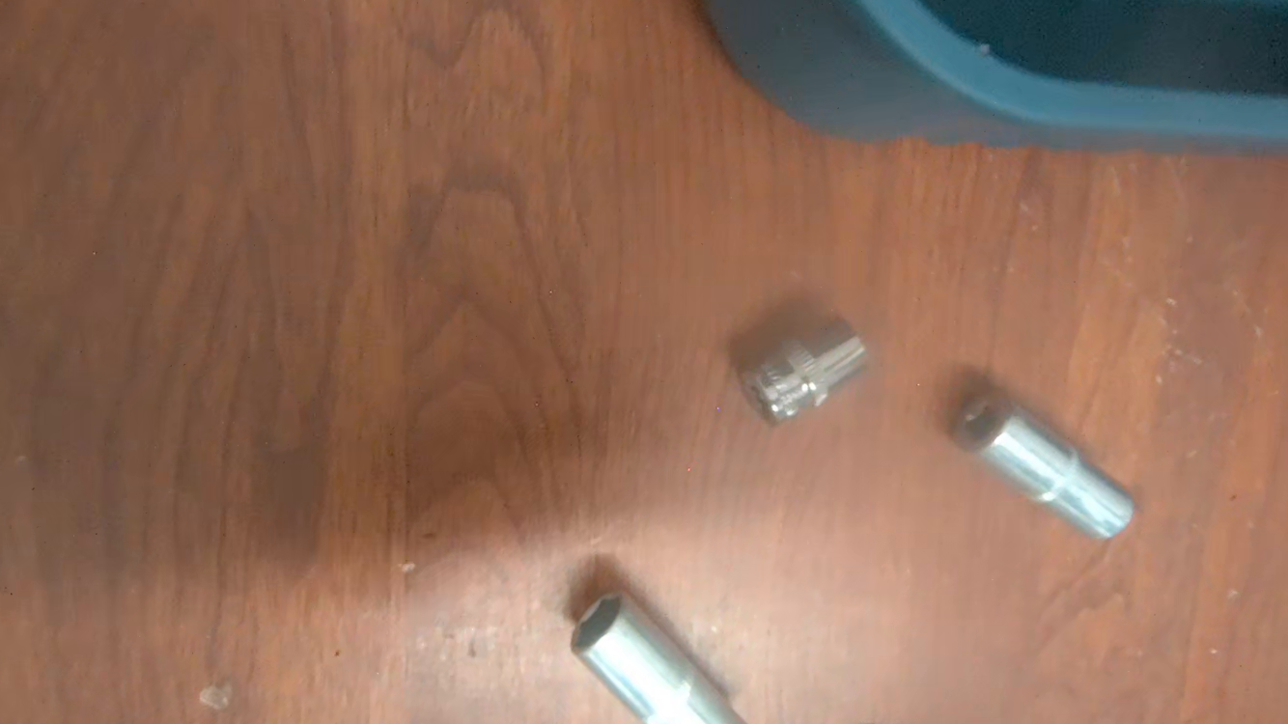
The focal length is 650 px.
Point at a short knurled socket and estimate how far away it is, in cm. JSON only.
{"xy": [805, 368], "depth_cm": 14.5}
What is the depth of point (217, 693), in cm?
14.0
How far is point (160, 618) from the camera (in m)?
0.135
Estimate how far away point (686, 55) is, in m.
0.145
